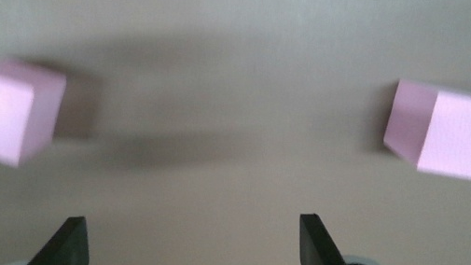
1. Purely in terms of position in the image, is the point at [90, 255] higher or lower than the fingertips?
Lower.
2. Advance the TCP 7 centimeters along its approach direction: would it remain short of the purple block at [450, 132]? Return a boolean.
True
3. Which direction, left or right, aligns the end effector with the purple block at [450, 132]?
Right.
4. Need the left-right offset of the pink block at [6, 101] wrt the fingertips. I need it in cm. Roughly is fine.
15 centimeters left.
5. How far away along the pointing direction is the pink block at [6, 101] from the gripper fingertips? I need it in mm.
111 millimeters.
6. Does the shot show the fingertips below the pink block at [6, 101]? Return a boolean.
True.
